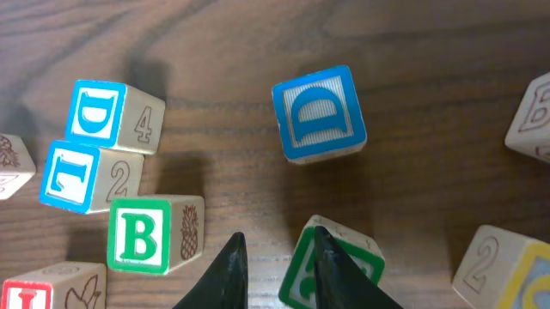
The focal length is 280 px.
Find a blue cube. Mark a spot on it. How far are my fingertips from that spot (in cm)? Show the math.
Where the fingertips would meet: pixel (271, 255), depth ≈ 9.5 cm
Blue cube: pixel (318, 108), depth ≈ 10.3 cm
Forward = object depth − fingertip depth = 10.3 − 9.5 = 0.8 cm
Right of the fingertips ≈ 1.7 cm
Down from the fingertips ≈ -5.1 cm
Total distance = √(forward² + right² + down²) = √(0.8² + 1.7² + (-5.1)²) = 5.4 cm
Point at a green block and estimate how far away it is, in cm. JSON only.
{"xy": [296, 292], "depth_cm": 9.7}
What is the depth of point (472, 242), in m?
0.111
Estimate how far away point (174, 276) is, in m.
0.142
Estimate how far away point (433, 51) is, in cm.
12.4
